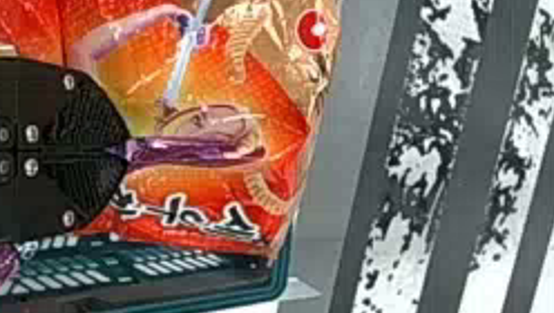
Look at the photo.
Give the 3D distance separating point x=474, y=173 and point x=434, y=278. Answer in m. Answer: 0.48
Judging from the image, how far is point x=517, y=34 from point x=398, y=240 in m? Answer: 1.01
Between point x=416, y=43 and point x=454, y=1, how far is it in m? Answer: 0.25
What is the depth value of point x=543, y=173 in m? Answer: 2.42
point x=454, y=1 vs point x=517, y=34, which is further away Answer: point x=517, y=34
